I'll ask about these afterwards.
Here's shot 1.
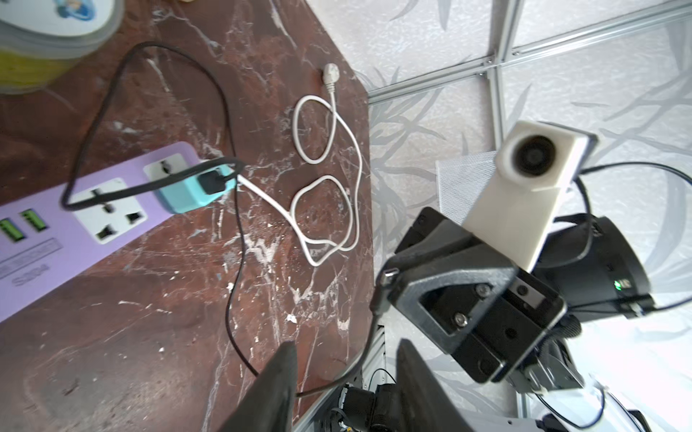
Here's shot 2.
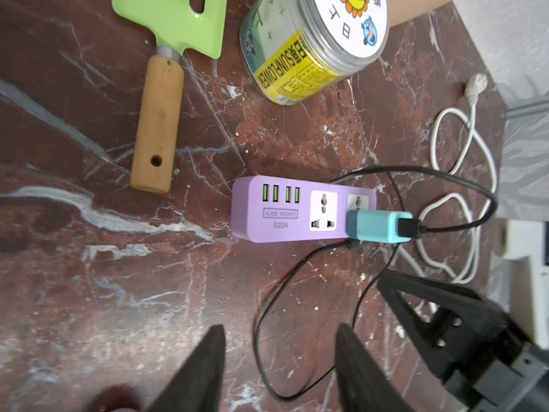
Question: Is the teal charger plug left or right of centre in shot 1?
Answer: left

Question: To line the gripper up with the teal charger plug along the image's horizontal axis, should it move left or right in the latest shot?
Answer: right

